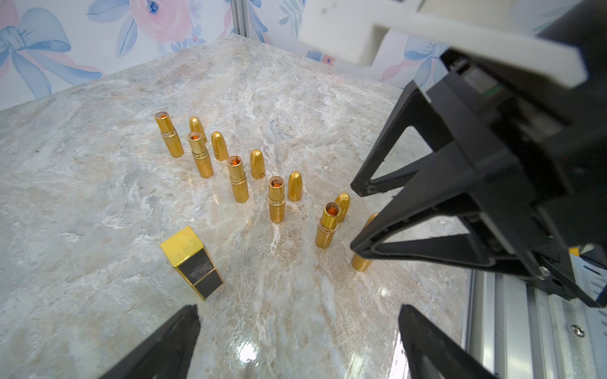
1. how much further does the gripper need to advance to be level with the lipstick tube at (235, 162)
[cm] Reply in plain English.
Looking down the gripper's axis, the fingertips are behind the lipstick tube at (235, 162) by 16.5 centimeters.
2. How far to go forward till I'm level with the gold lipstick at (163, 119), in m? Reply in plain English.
Only counting the approach direction, the gold lipstick at (163, 119) is forward of the fingertip plane by 0.225 meters.
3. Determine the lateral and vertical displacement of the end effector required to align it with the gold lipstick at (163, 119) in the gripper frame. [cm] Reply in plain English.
To center the gold lipstick at (163, 119) on the tool axis, the gripper moves 17.7 centimeters to the left and 4.3 centimeters up.
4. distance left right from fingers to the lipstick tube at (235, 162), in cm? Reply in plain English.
The lateral shift required before the jaws line up with the lipstick tube at (235, 162) is 7.2 centimeters to the left.
